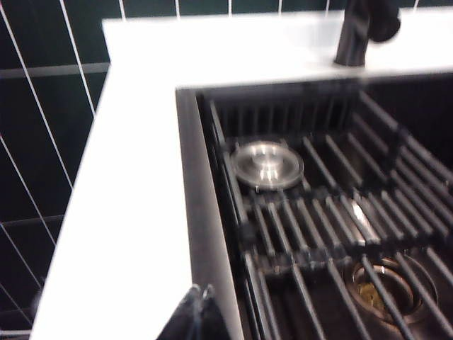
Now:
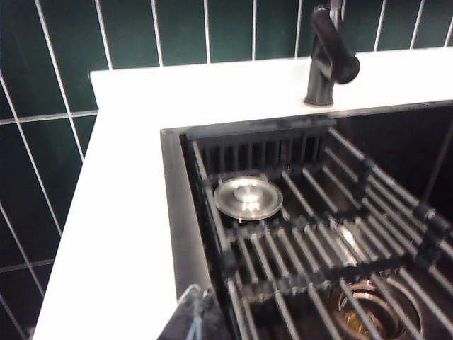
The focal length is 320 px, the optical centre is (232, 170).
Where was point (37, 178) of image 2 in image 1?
[48, 133]
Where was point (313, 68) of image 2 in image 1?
[346, 24]
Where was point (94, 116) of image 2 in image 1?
[105, 70]
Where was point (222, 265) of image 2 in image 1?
[240, 237]
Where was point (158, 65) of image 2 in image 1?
[175, 16]
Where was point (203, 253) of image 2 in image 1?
[220, 224]
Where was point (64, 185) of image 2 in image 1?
[76, 141]
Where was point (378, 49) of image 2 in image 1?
[419, 5]
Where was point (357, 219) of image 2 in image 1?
[383, 192]
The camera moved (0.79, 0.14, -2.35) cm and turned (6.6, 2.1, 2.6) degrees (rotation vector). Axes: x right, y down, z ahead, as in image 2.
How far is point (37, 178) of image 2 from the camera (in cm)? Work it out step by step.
In image 1: (48, 133)
Lens distortion: small
Corrected for the turn = (48, 133) rotated by (-6.6, -2.1, -2.6) degrees = (32, 178)
Shift in x = 32 - 37 = -5 px, too small to triangulate
Depth by eye ≈ 54.8 cm
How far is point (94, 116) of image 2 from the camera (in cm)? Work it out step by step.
In image 1: (105, 70)
Lens distortion: small
Corrected for the turn = (105, 70) rotated by (-6.6, -2.1, -2.6) degrees = (91, 114)
Shift in x = 91 - 94 = -3 px, too small to triangulate
Depth by eye ≈ 52.4 cm
